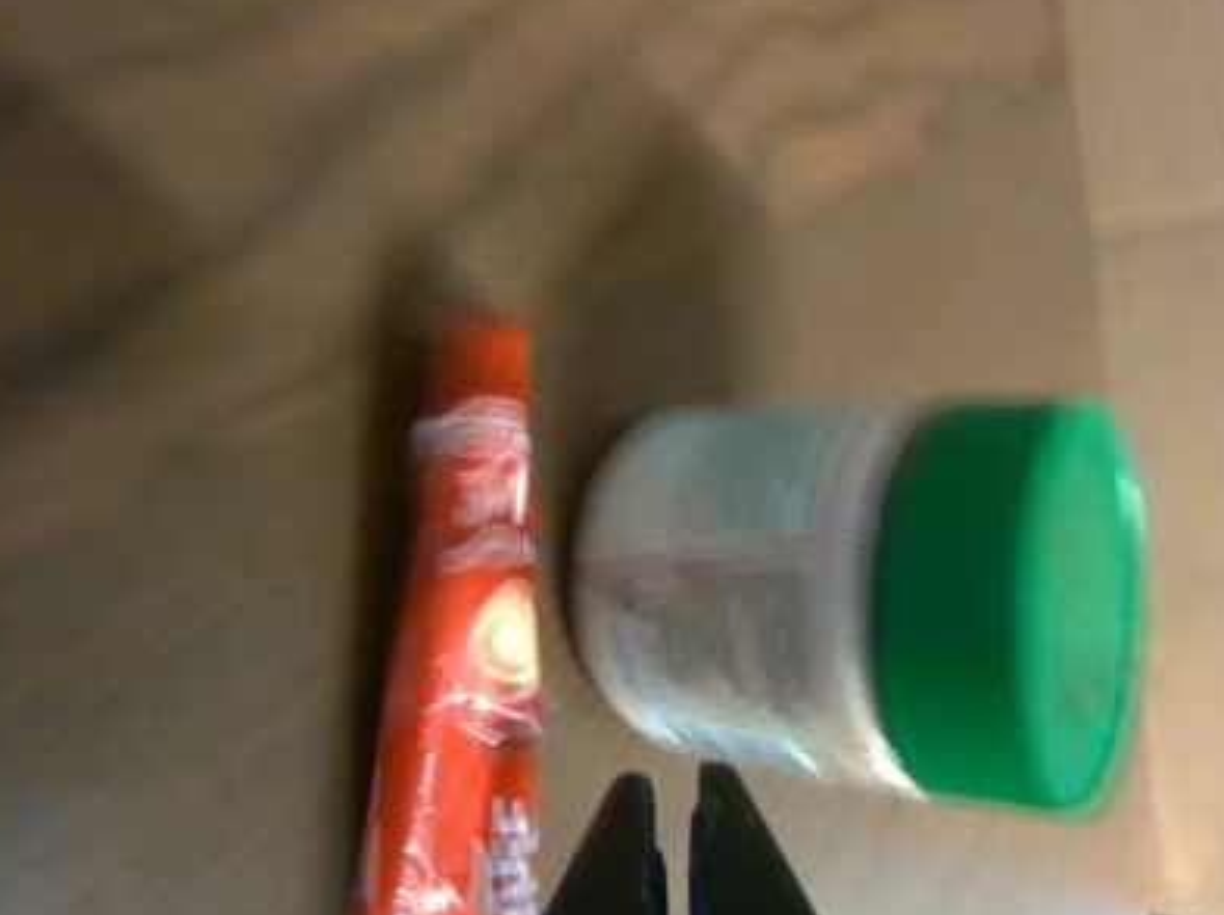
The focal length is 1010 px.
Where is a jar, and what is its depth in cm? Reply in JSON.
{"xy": [858, 602], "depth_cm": 14.8}
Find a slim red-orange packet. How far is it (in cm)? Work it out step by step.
Pixel: (456, 798)
Edge pixels: (389, 682), (537, 702)
Apparent span = sqrt((537 - 389)^2 + (702 - 682)^2) = 149 px
Real span ≈ 2.3 cm
Depth = focal length * real span / apparent span = 1010 * 2.3 / 149 = 15.6 cm
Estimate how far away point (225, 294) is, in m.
0.14
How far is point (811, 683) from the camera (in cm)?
15.3
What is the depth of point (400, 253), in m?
0.16
